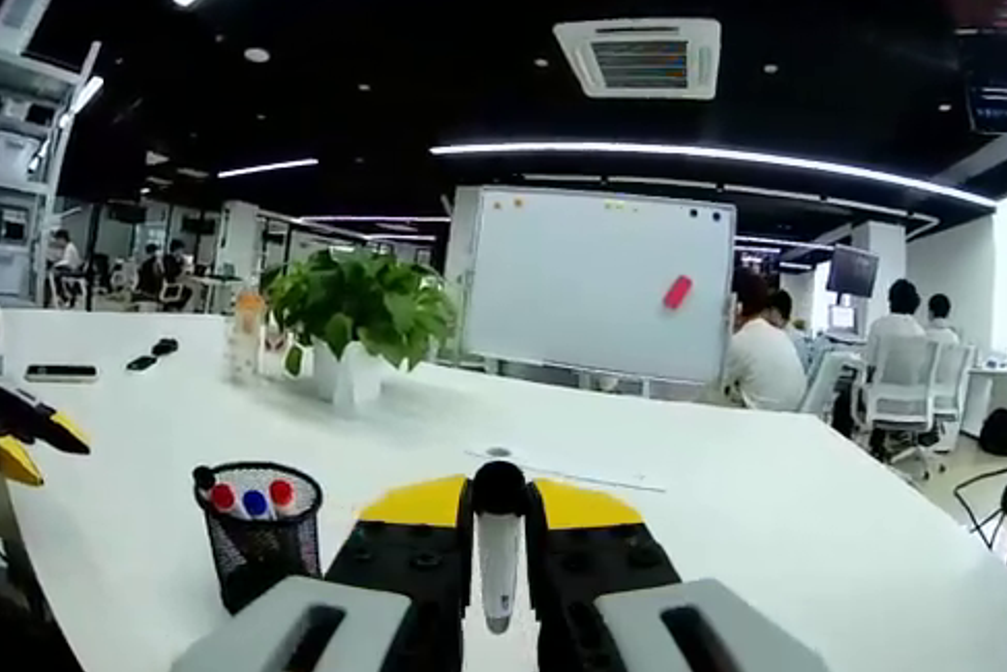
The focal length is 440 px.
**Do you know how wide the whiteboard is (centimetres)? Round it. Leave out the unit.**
58

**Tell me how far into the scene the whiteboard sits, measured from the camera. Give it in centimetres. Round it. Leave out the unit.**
144

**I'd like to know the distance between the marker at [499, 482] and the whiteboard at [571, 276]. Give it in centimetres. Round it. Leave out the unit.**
136

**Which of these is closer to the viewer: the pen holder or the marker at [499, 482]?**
marker

